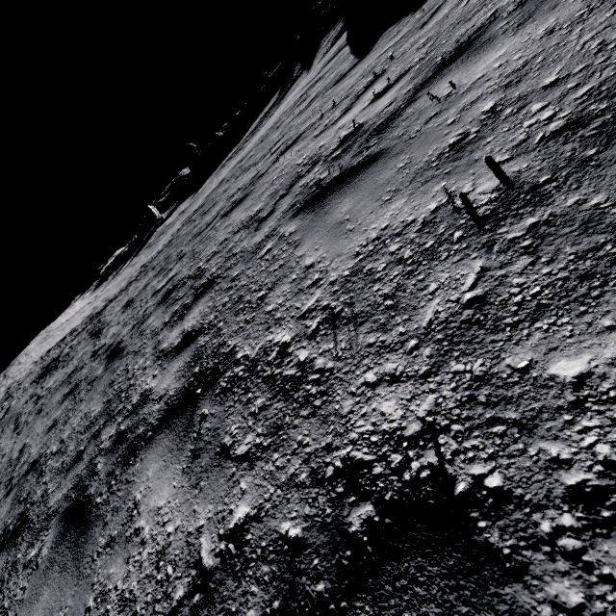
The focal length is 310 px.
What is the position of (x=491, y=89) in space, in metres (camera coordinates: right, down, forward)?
(1.29, -1.54, 2.17)

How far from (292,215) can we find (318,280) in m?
1.64

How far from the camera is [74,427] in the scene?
5.29 metres

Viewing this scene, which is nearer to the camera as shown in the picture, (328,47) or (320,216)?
(320,216)

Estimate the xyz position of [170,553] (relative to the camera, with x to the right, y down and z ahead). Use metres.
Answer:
(-0.76, 1.36, 1.71)

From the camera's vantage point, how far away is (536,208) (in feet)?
4.41

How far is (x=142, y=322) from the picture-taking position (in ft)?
21.2

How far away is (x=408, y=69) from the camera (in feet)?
12.8

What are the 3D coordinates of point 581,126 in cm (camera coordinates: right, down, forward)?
(127, -84, 143)

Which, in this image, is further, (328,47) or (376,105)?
(328,47)

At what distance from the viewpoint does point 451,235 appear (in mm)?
1609

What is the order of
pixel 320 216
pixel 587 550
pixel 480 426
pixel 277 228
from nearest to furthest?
pixel 587 550 < pixel 480 426 < pixel 320 216 < pixel 277 228

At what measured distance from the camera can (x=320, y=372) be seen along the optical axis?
1715 mm

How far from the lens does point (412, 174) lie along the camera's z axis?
2.25 m

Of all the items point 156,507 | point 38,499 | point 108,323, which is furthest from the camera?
point 108,323

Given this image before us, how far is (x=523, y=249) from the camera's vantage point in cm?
127

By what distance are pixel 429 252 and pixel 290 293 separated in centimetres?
120

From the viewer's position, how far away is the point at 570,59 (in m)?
1.77

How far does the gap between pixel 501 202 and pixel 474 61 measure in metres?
2.06

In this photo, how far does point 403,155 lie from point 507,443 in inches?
90.8

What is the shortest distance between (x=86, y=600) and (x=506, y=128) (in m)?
3.97

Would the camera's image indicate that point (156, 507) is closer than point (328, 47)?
Yes

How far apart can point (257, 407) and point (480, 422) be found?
4.26ft
